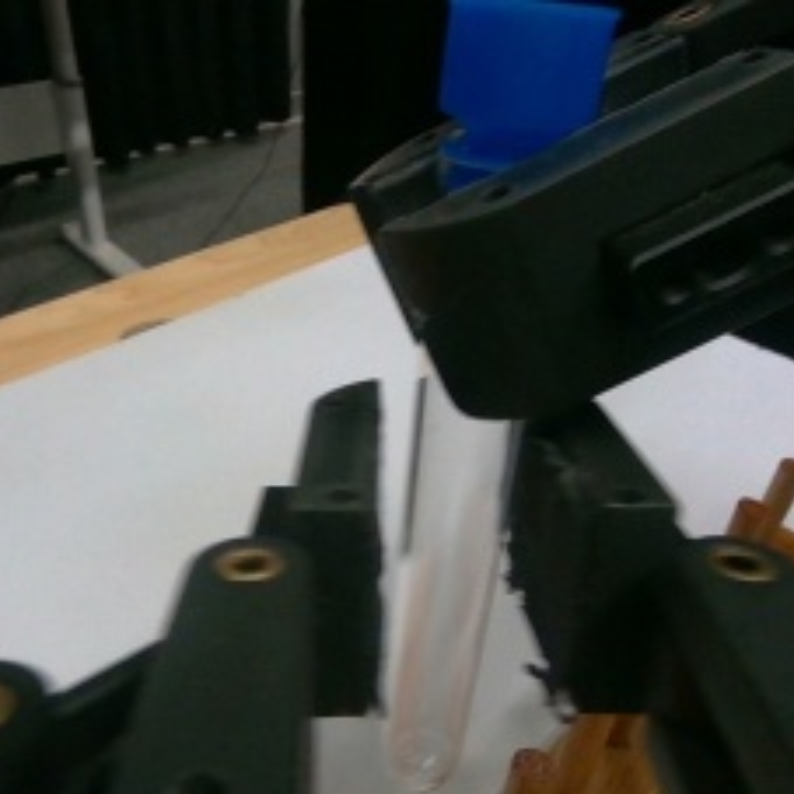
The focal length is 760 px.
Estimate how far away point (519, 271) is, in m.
0.071
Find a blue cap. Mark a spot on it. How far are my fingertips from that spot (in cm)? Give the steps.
Where the fingertips would meet: pixel (443, 471), depth ≈ 11.4 cm
Blue cap: pixel (522, 43), depth ≈ 7.5 cm
Ahead = object depth − fingertip depth = 7.5 − 11.4 = -3.9 cm
Right of the fingertips ≈ 0.5 cm
Down from the fingertips ≈ -4.5 cm
Total distance = √(ahead² + right² + down²) = √((-3.9)² + 0.5² + (-4.5)²) = 6.0 cm
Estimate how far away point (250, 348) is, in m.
0.426
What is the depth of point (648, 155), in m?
0.069
